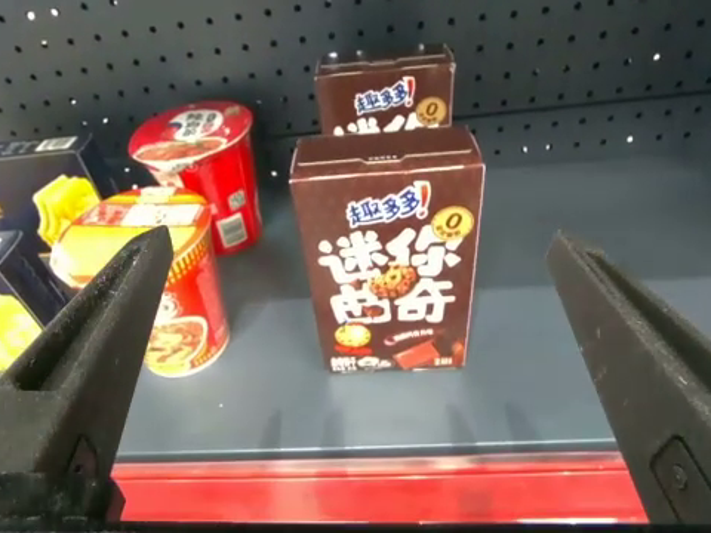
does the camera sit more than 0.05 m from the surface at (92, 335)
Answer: yep
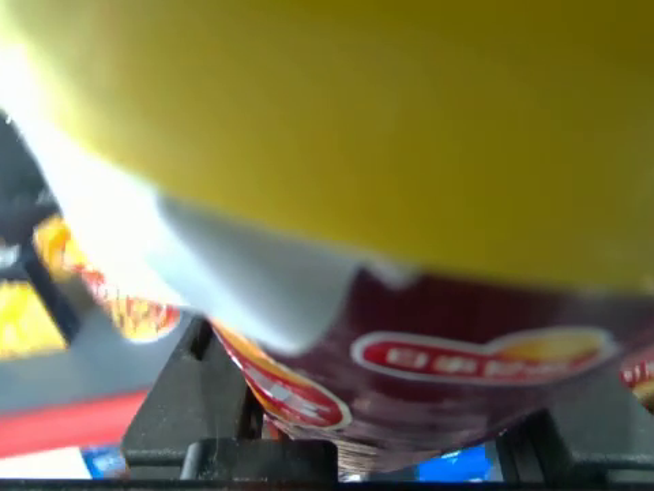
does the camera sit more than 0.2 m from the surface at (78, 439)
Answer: yep
